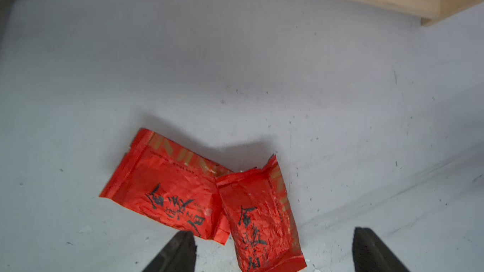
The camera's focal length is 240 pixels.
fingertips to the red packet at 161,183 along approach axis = 7.7 cm
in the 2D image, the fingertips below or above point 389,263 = above
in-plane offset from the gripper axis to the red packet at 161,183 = 8.1 cm to the left, 4.8 cm down
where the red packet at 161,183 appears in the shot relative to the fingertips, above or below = above
